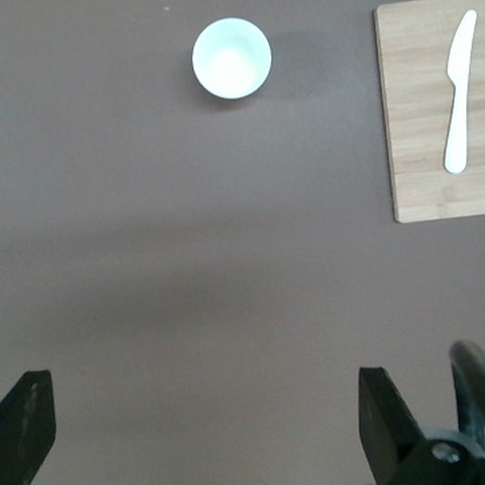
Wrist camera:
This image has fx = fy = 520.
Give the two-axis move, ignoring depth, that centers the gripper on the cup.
Jog 6 millimetres to the right and 154 millimetres up.
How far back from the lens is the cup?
About 528 millimetres.
